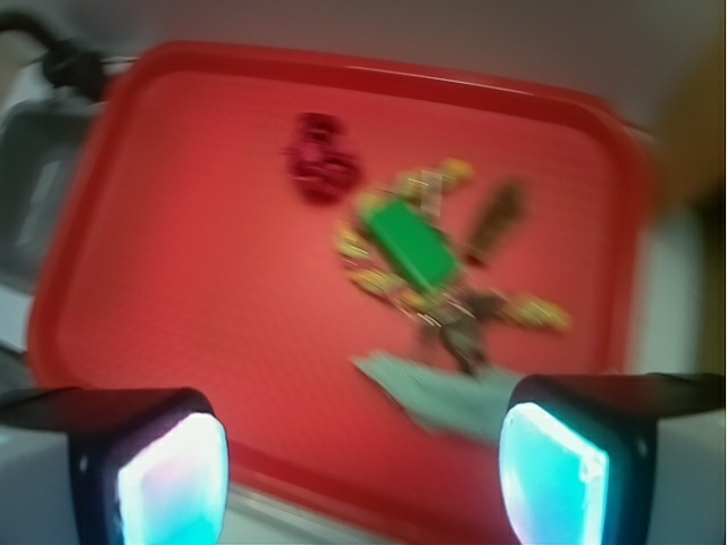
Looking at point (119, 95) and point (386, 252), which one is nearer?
point (386, 252)

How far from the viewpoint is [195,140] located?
295 mm

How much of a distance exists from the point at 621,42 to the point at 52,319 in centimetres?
44.4

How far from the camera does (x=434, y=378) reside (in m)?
0.22

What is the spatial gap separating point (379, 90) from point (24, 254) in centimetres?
32.3

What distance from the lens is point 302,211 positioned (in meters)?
0.27

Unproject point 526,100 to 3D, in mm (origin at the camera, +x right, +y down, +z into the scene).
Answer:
(129, -127, 259)

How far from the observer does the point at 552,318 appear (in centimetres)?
22.9

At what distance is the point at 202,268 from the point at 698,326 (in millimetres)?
341

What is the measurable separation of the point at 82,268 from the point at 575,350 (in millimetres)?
363

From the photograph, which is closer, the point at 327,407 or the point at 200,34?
the point at 327,407

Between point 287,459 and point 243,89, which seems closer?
point 287,459

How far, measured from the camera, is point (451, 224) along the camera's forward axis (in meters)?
0.26

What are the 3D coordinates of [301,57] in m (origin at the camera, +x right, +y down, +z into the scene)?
(-0.034, -0.173, 0.287)

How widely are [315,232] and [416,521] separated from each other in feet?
0.65

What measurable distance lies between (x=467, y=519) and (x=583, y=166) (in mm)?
247

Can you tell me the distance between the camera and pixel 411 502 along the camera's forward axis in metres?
0.23

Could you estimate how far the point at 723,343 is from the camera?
0.651 feet

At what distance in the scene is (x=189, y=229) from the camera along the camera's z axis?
28.1 cm

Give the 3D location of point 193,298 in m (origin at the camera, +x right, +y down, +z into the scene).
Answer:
(-0.110, 0.015, 0.270)

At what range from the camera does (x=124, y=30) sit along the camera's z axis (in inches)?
12.15
